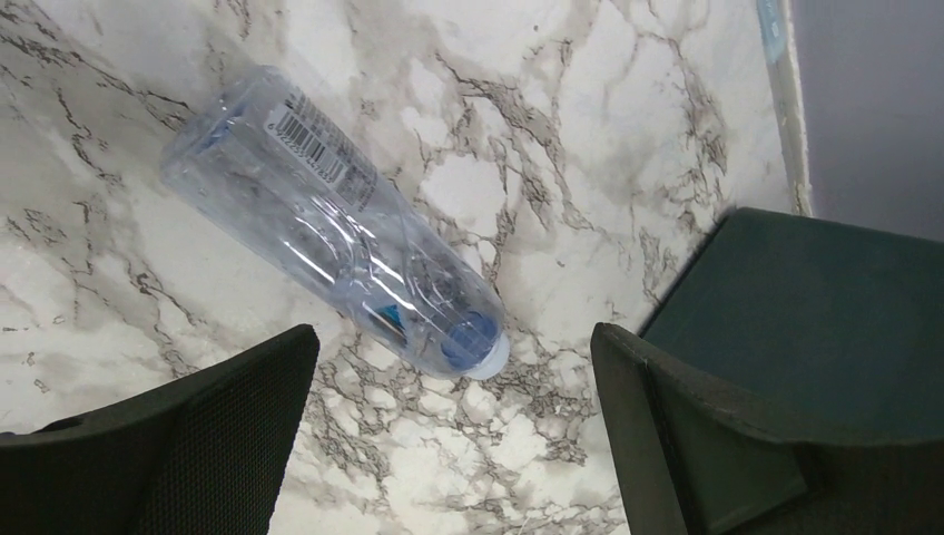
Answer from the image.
Q: Which way must you shift to be aligned with the bottle at 266,167: left or right?
A: left
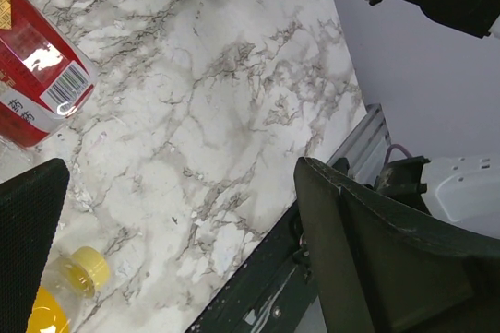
Q: Which way must you shift to be aligned with the yellow bottle at 77,273: left or right?
A: left
